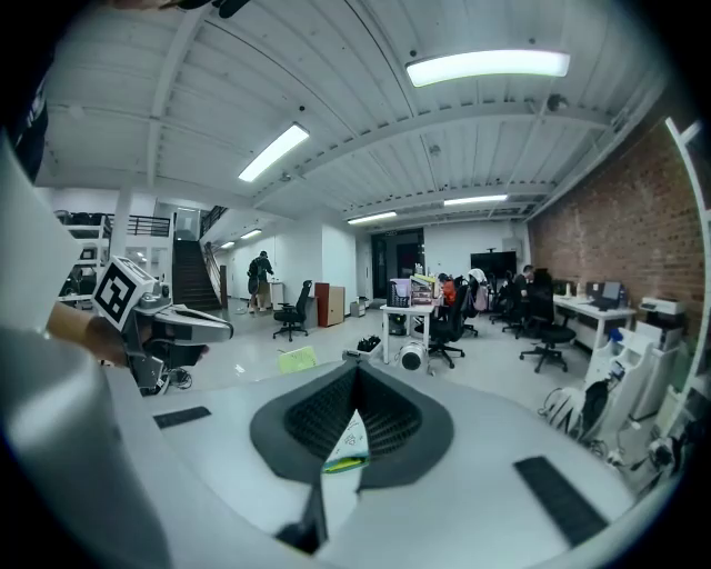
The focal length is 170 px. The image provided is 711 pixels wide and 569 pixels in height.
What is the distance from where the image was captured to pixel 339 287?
3.96 m

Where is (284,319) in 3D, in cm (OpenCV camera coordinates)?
(-135.5, 69.6, 298.8)

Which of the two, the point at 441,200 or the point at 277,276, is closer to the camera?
the point at 441,200

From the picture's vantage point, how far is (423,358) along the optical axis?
5.010ft

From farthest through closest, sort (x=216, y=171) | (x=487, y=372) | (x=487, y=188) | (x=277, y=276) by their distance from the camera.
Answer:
(x=277, y=276)
(x=487, y=188)
(x=216, y=171)
(x=487, y=372)

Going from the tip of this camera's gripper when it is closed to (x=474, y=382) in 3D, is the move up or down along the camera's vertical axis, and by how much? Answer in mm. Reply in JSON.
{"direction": "down", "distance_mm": 994}

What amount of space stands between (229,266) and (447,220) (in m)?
7.77

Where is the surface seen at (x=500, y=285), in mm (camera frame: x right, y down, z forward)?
(3642, 64, 3518)

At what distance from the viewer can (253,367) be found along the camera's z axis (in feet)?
6.08

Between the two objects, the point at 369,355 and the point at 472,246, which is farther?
the point at 472,246

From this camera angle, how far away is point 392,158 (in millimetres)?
2148

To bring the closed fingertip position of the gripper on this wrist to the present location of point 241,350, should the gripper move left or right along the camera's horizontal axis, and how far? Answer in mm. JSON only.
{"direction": "left", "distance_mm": 1838}

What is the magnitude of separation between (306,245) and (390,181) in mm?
2400

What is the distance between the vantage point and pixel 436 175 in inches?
97.81

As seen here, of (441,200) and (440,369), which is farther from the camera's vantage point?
(441,200)

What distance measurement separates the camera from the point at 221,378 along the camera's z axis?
4.925 ft

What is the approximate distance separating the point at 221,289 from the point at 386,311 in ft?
16.32

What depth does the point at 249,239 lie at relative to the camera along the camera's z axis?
5.50 metres

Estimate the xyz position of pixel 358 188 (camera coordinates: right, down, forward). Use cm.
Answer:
(2.5, -187.1, 308.7)

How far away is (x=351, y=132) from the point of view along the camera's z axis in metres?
1.62

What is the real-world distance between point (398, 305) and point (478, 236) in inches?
140.04

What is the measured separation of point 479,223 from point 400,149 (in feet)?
10.36

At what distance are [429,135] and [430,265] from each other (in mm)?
3325

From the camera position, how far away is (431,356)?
2099mm

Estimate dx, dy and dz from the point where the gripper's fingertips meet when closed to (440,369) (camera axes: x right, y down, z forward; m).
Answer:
(0.997, 0.980, 1.644)

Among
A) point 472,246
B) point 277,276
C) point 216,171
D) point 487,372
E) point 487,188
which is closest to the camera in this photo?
point 487,372

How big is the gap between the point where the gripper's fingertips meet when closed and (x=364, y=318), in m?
4.41
